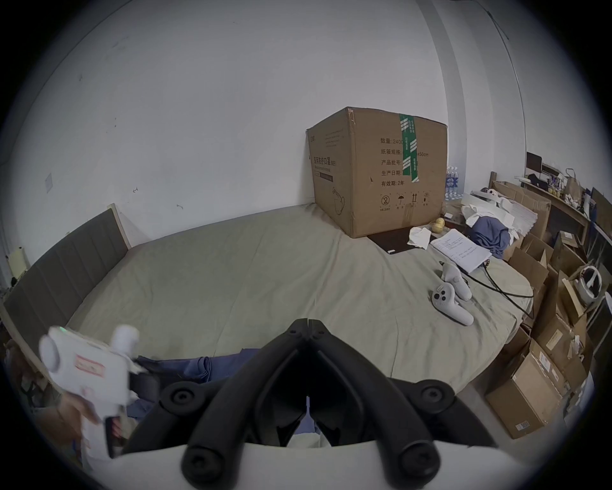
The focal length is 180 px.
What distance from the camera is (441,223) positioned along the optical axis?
67.5 centimetres

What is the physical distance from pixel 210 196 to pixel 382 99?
1413 millimetres

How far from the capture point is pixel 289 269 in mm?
561

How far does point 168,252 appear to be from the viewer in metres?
0.78

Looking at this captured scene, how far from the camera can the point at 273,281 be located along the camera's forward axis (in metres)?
0.52

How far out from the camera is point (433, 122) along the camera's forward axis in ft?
1.75

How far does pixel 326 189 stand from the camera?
0.91 meters

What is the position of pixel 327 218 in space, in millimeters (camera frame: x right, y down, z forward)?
(111, -138, 922)

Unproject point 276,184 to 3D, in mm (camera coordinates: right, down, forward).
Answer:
(-192, -397, 1132)

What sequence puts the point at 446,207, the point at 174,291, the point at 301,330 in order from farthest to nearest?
the point at 446,207
the point at 174,291
the point at 301,330

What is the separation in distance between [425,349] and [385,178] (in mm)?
576

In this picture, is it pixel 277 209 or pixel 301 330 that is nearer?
pixel 301 330

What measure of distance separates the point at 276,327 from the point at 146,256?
952mm

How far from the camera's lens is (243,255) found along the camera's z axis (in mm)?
670

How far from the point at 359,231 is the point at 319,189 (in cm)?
45.2

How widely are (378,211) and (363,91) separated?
98.2cm

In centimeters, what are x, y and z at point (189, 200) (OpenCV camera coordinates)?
(-76.8, -29.6, 102.5)

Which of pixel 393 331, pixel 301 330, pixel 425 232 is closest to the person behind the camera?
pixel 301 330

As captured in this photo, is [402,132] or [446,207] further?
[446,207]

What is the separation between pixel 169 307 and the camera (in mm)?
436

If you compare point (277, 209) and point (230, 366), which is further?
point (277, 209)

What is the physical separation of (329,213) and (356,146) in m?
0.44

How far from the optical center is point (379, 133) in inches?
20.86
